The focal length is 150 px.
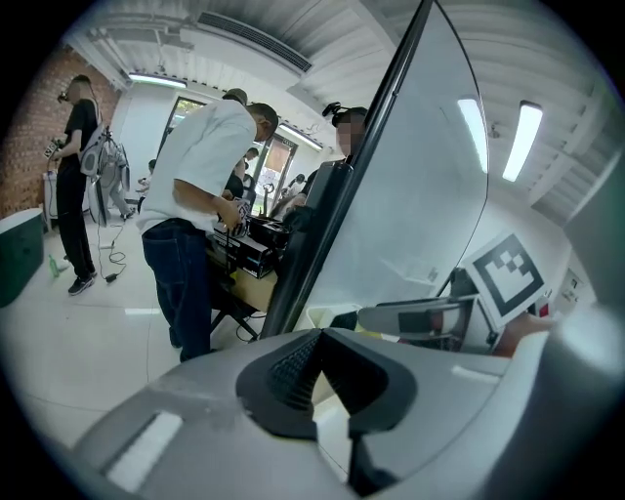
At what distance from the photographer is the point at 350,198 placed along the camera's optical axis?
5.78 inches

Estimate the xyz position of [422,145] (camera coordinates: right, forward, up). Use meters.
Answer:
(0.160, 0.161, 0.155)

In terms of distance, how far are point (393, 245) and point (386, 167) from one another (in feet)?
0.443

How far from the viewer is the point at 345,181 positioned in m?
0.133

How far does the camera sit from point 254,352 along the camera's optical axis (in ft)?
0.204

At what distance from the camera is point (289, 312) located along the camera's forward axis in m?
0.173

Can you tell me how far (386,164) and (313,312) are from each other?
0.698ft

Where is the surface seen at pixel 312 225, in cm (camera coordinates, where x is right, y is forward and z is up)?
(-0.1, 14.1, 2.4)

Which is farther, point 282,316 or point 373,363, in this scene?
point 282,316

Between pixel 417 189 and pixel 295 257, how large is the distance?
220 mm

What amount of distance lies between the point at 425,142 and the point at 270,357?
0.996 ft

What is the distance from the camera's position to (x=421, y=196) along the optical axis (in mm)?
214

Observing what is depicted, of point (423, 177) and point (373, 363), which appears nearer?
point (373, 363)

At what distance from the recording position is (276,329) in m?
0.179

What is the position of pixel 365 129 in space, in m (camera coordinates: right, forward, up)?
(0.053, 0.121, 0.123)

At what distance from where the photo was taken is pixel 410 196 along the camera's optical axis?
200mm

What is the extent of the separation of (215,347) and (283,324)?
1.263 meters

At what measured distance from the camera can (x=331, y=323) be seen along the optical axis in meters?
0.194

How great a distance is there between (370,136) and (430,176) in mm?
165

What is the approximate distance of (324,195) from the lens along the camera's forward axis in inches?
5.30
